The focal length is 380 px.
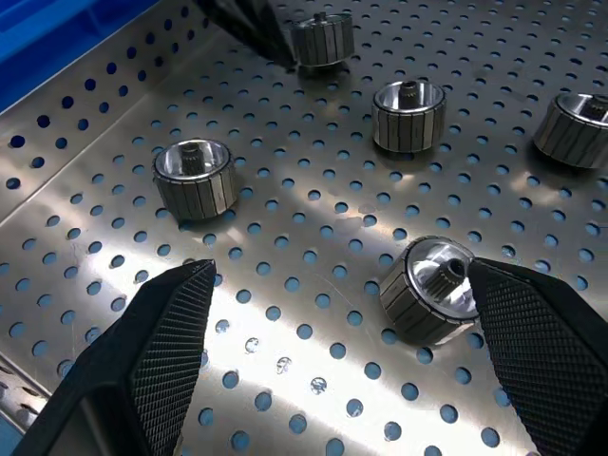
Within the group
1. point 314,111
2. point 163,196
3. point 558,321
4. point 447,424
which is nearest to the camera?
point 558,321

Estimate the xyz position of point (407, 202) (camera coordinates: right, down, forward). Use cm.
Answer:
(5.8, -1.3, 20.2)

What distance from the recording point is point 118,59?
0.226 meters

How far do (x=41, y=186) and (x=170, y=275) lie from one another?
177 mm

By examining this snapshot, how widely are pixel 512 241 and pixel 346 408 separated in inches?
4.58

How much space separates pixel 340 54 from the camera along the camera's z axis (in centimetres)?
24.8

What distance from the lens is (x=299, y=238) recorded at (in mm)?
191

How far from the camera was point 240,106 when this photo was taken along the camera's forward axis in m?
0.248

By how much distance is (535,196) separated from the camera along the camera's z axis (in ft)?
0.658

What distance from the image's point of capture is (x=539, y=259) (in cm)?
18.1

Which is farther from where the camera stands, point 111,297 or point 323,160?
point 323,160

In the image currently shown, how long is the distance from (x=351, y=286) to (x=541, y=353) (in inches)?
4.17

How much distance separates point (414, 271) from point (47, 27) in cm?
21.4

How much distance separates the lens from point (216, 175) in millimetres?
176

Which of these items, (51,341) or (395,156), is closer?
(51,341)

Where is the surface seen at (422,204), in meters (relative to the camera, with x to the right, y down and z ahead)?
(0.066, -0.012, 0.201)

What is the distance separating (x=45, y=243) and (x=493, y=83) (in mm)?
291

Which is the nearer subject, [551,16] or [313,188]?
[313,188]

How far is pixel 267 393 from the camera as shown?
150mm

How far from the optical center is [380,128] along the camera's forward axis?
20.8cm

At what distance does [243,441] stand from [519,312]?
0.111 meters

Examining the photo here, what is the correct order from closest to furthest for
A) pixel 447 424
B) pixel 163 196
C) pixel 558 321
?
pixel 558 321
pixel 447 424
pixel 163 196

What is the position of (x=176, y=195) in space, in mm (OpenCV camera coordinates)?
(-58, -15, 176)
